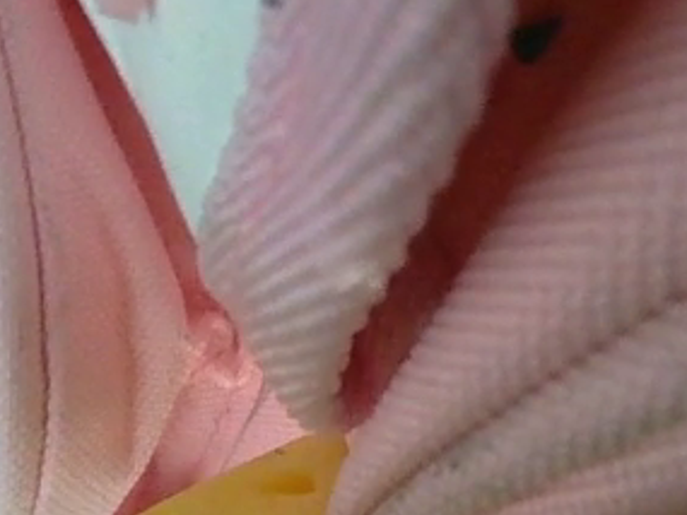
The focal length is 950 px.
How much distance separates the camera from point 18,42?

Roughly 114 millimetres.

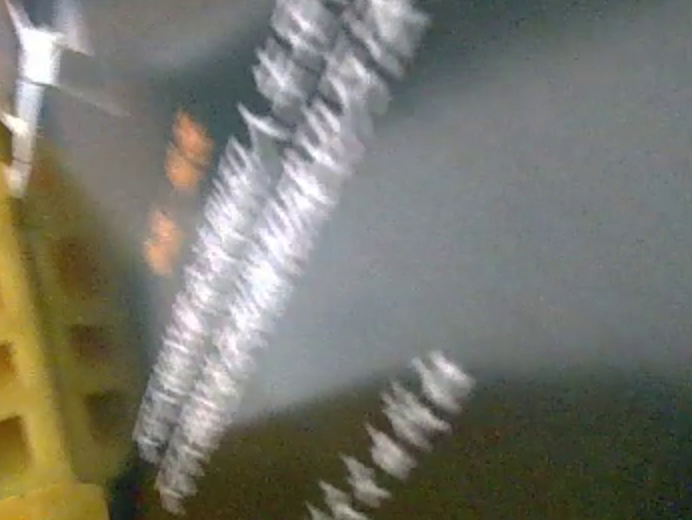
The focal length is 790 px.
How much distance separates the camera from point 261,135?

Roughly 61 millimetres.

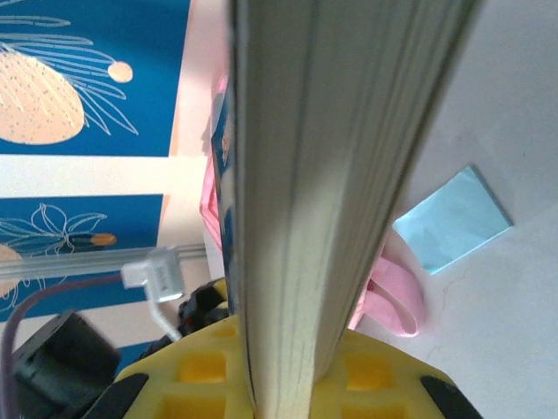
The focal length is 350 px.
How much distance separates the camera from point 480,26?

Roughly 234 millimetres.

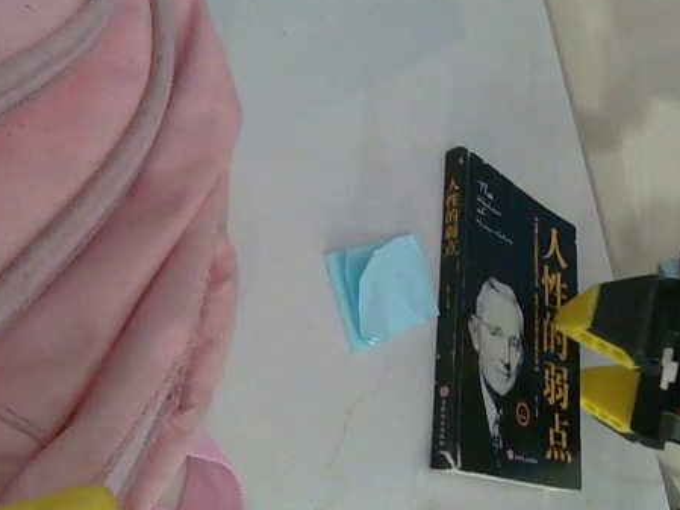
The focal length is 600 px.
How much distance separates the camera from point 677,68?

Roughly 577 millimetres.

